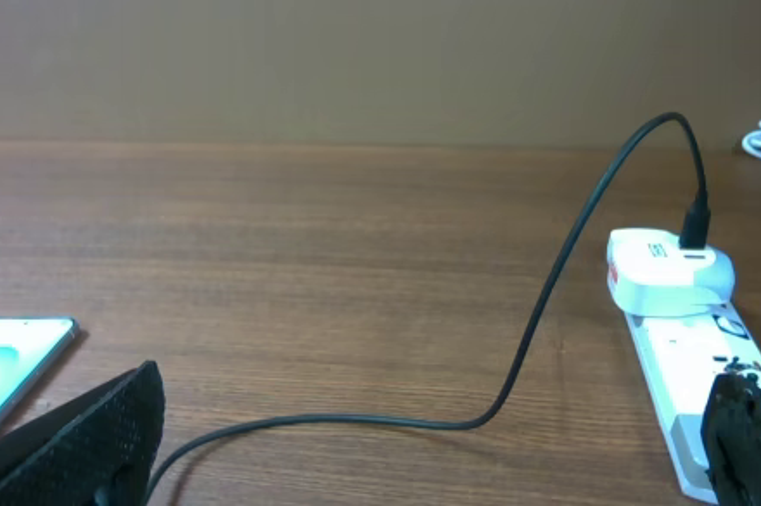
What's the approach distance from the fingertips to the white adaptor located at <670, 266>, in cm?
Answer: About 21.1 cm, forward only.
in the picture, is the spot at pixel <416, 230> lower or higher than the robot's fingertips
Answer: In the picture, the spot at pixel <416, 230> appears higher than the robot's fingertips.
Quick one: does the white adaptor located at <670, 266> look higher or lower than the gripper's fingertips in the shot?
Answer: The white adaptor located at <670, 266> is higher in the shot.
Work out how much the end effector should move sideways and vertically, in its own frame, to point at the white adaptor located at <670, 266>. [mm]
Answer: Move the gripper 137 mm right and 105 mm down.
